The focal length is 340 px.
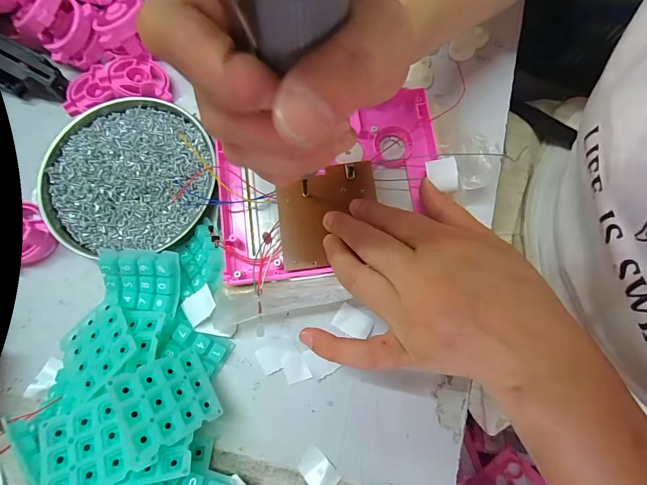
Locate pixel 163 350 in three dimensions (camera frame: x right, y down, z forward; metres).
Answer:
(-0.115, 0.077, 0.246)

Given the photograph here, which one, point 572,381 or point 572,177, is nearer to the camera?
point 572,381

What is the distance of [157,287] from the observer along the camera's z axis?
0.250 metres

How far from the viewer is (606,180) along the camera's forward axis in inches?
7.99

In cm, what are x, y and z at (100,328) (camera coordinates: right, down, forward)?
(-15.5, 5.9, 23.8)

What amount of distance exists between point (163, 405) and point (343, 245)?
0.150 m

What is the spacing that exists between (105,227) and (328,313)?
193mm

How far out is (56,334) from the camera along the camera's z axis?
0.266 meters

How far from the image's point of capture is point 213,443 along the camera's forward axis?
0.248m

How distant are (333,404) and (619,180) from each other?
231mm

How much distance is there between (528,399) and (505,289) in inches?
2.35

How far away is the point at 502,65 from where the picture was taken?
0.323 metres

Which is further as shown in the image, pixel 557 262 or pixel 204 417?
pixel 557 262

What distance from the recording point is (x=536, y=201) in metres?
0.336

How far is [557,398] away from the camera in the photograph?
17.5 centimetres

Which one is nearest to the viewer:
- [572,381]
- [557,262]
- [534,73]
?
[572,381]

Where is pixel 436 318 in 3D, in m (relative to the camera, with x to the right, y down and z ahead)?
(0.058, 0.039, 0.176)

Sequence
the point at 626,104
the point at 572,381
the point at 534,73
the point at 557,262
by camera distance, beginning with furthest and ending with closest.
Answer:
the point at 534,73
the point at 557,262
the point at 626,104
the point at 572,381

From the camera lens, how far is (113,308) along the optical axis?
24.4cm

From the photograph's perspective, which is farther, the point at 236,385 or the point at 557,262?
the point at 557,262

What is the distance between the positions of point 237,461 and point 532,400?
200 millimetres

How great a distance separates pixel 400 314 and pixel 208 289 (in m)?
0.145

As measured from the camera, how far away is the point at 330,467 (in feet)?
0.803
